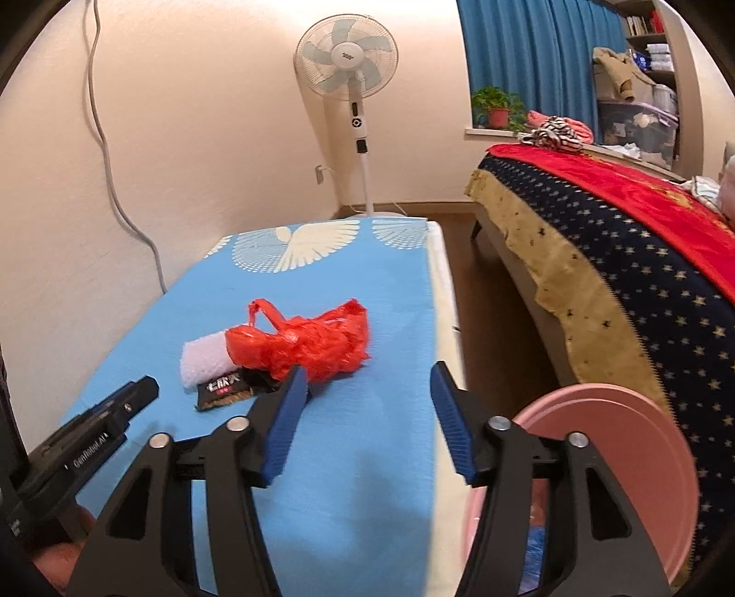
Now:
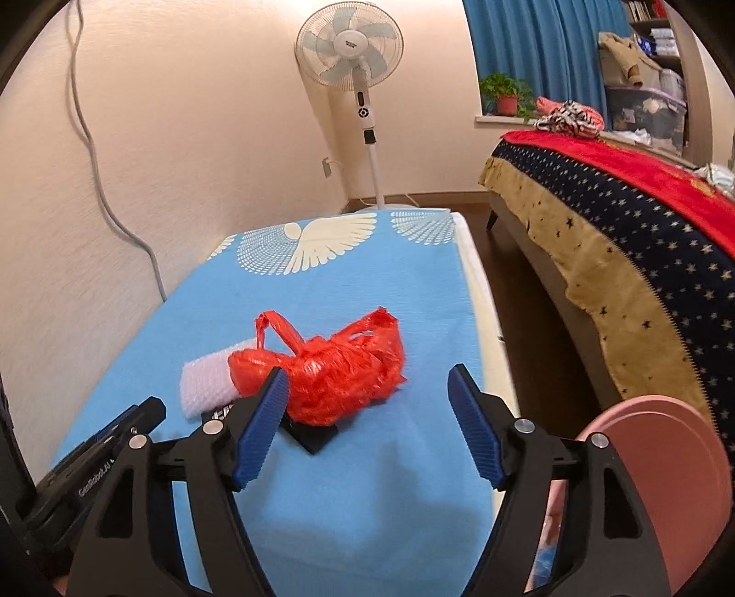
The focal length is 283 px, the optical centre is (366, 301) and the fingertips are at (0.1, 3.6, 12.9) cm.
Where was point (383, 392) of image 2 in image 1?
[350, 366]
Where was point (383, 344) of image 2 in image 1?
[352, 327]
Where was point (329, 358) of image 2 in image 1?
[305, 331]
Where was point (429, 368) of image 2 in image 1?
[390, 349]
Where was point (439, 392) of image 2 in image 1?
[398, 369]
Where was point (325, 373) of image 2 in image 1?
[301, 342]
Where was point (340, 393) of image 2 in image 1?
[312, 357]
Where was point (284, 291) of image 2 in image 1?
[273, 285]
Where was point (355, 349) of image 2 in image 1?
[328, 328]
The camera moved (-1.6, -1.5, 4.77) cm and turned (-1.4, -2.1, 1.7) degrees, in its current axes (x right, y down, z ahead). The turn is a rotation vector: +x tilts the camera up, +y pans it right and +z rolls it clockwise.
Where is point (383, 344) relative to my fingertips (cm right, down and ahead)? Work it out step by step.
In image 1: (352, 327)
Lens distortion: small
Without the rotation = (352, 327) rotated by (1.4, 2.1, -1.7) degrees = (363, 320)
Parallax in y = 320 - 344 = -24 px
Pixels from centre = 320 - 301 = 19 px
Depth = (focal length * move down - pixels from centre * move ahead) / parallax = (283 * (-1.5) - 19 * 4.77) / (-24) = (-424.5 - 90.63) / (-24) = -515.13 / (-24) = 21.5 cm
Right of the camera = (x - centre x) * depth / focal length = (383 - 366) * 21.5 / 283 = 1.3 cm
Down from the camera = (y - centre y) * depth / focal length = (344 - 301) * 21.5 / 283 = 3.3 cm
From the fingertips = (right, down, depth) - fingertips = (1.3, 3.3, 21.5) - (0.1, 3.6, 12.9) = (1.2, -0.3, 8.6) cm
Between the fingers? no
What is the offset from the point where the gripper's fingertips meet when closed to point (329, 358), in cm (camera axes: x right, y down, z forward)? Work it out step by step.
In image 1: (305, 331)
Lens distortion: small
Without the rotation = (305, 331) rotated by (1.4, 2.1, -1.7) degrees = (317, 325)
Parallax in y = 325 - 358 = -33 px
Pixels from centre = 325 - 301 = 24 px
Depth = (focal length * move down - pixels from centre * move ahead) / parallax = (283 * (-1.5) - 24 * 4.77) / (-33) = (-424.5 - 114.48) / (-33) = -538.98 / (-33) = 16.3 cm
Right of the camera = (x - centre x) * depth / focal length = (329 - 366) * 16.3 / 283 = -2.1 cm
Down from the camera = (y - centre y) * depth / focal length = (358 - 301) * 16.3 / 283 = 3.3 cm
From the fingertips = (right, down, depth) - fingertips = (-2.1, 3.3, 16.3) - (0.1, 3.6, 12.9) = (-2.2, -0.3, 3.4) cm
Between the fingers? no
